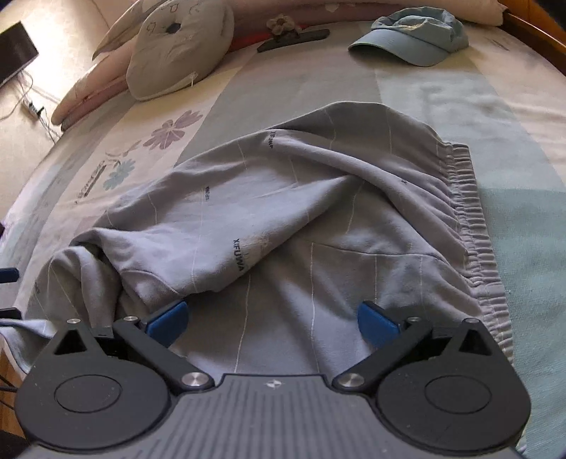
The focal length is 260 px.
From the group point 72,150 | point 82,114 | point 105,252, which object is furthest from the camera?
point 82,114

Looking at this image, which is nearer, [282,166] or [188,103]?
[282,166]

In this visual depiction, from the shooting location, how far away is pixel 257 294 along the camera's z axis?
0.167m

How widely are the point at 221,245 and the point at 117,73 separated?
3.318 feet

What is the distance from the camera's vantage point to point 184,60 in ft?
1.441

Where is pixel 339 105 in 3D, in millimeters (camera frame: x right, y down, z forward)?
(55, -117, 199)

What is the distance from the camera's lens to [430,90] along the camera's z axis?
0.765ft

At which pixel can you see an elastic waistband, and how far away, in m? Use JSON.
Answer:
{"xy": [474, 226], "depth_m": 0.130}

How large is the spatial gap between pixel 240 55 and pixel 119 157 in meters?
0.360

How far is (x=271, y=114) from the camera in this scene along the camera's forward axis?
0.934 feet

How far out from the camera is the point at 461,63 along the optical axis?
9.98 inches

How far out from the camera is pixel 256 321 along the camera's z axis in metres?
0.159

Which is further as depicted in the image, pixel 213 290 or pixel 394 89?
pixel 394 89

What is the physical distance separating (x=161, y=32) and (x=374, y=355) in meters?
0.787

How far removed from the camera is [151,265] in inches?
6.37

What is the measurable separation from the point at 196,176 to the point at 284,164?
0.090 metres

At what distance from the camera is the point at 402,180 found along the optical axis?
161mm

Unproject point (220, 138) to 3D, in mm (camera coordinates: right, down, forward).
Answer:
(-65, -125, 293)
